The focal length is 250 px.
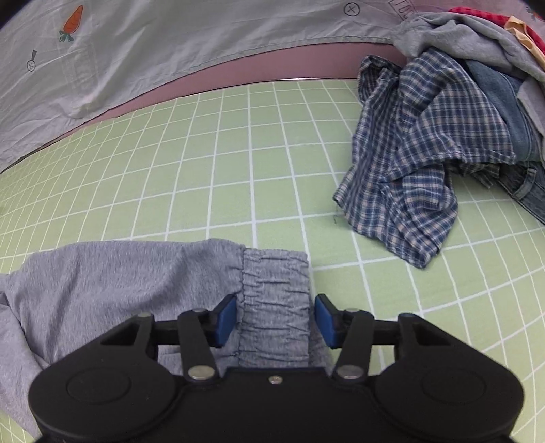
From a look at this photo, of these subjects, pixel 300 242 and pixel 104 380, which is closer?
pixel 104 380

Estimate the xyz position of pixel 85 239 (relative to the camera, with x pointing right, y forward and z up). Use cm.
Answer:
(-20.4, 21.4, -0.1)

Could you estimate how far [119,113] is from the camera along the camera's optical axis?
1.129ft

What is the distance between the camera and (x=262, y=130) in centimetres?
28.1

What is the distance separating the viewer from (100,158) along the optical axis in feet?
0.937

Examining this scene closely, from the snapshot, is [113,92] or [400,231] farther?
[113,92]

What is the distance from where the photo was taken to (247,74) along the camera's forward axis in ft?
1.138

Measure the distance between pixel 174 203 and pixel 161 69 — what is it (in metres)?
0.274

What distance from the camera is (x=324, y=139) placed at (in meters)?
0.267

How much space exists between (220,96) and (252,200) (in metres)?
0.224

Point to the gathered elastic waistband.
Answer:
(274, 290)

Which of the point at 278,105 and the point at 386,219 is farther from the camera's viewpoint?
the point at 278,105

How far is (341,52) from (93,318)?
18.76 inches

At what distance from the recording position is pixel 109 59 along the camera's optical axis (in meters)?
0.271

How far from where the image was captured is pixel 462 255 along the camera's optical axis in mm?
183

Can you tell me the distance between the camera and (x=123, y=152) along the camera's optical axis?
0.286 m

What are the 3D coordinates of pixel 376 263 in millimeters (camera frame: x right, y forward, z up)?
(76, 186, -20)

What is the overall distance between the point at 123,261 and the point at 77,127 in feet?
1.298
